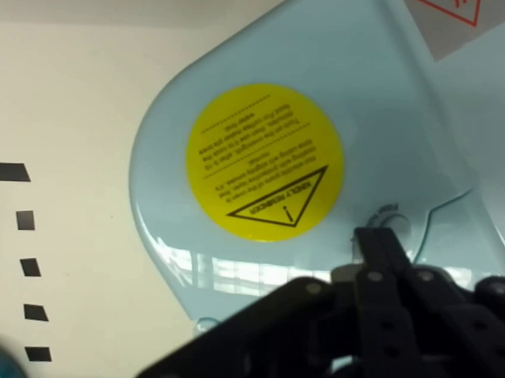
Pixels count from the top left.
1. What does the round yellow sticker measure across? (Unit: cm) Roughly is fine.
7
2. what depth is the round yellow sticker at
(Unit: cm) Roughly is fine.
18
